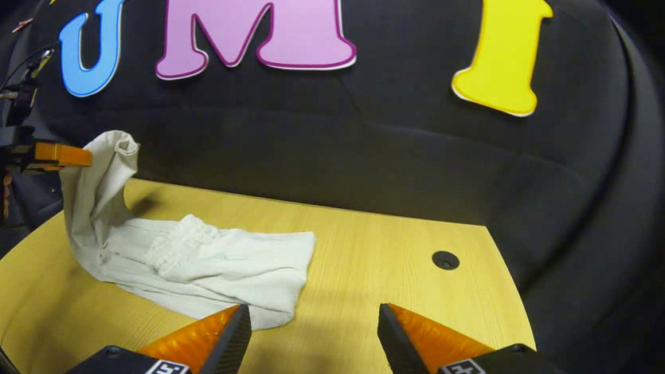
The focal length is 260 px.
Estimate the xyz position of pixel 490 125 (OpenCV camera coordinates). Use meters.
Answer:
(0.272, -0.122, 0.367)

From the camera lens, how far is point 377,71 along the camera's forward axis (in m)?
0.352

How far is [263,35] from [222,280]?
16.59 inches

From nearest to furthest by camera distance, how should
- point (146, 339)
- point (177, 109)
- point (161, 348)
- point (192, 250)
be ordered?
point (161, 348), point (146, 339), point (192, 250), point (177, 109)

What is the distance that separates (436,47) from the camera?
31.0cm

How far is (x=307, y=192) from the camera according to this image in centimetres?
54.1

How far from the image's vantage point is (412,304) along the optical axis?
0.334m

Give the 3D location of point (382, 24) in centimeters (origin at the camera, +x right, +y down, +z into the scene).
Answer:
(8.0, -27.5, 30.3)

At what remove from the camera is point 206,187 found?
1.957 feet

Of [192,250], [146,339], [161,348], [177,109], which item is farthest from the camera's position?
[177,109]

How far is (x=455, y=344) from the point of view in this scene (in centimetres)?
8.7

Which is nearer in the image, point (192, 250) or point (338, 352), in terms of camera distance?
point (338, 352)

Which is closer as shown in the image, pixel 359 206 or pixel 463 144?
pixel 463 144

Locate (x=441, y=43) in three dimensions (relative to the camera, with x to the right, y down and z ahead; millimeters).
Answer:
(169, -247, 303)

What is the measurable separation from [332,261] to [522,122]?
44.2 centimetres

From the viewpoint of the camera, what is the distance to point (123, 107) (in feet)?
1.392

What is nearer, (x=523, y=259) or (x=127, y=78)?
(x=127, y=78)

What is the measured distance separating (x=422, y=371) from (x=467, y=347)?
0.028m

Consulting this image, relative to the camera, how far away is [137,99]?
0.410 m

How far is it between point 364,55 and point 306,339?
459mm

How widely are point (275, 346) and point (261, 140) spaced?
39.5cm

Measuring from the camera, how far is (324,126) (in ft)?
1.402

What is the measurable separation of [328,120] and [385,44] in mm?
176
